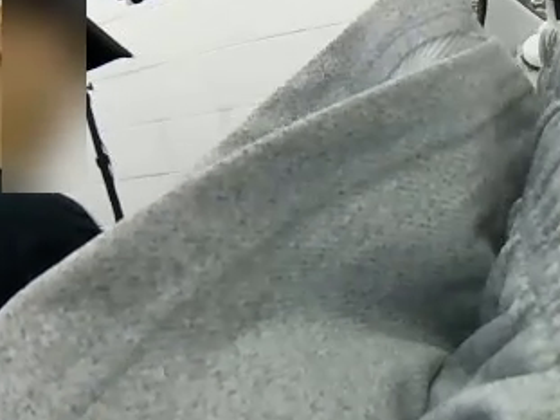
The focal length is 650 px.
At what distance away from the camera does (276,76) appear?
1936 millimetres

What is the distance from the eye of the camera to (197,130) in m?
2.148

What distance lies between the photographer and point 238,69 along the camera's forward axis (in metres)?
1.996

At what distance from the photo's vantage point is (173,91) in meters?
2.141

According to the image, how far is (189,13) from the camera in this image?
79.26 inches

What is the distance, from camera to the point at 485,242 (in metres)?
0.136

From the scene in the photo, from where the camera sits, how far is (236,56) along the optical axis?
198.1 cm

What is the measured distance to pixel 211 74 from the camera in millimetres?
2050
